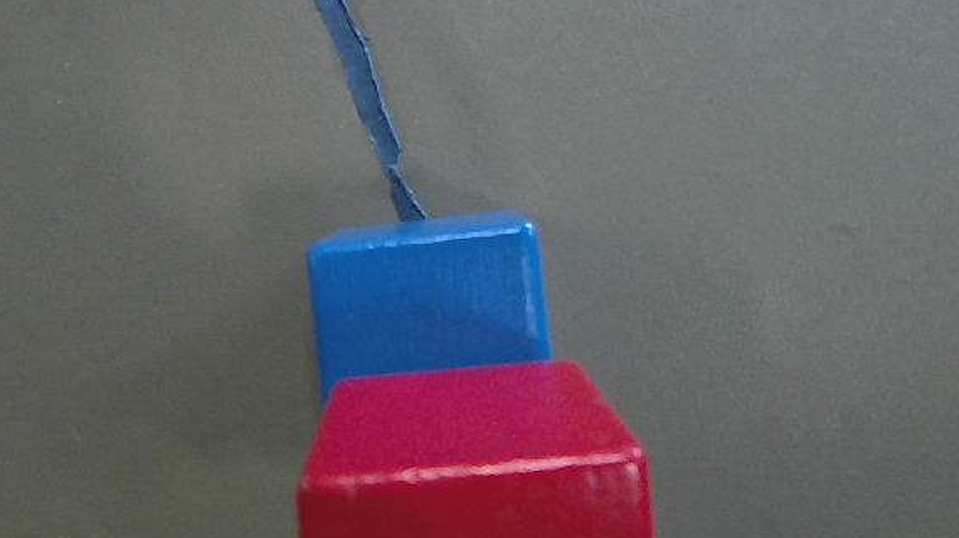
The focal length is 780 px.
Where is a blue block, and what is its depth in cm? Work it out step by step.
Pixel: (438, 291)
Edges: (316, 316), (543, 287)
Size in the image = √((543 - 316)² + (316 - 287)²) = 229 px
Real size ≈ 5.0 cm
Depth = focal length · real size / size in the image = 780 · 5.0 / 229 = 17.0 cm
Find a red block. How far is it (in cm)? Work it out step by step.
Pixel: (485, 474)
Edges: (303, 473), (646, 473)
Size in the image = 646 - 303 = 343 px
Real size ≈ 5.2 cm
Depth = focal length · real size / size in the image = 780 · 5.2 / 343 = 11.8 cm
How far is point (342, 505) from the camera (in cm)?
11.7
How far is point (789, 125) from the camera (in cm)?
21.2
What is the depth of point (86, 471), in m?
0.218
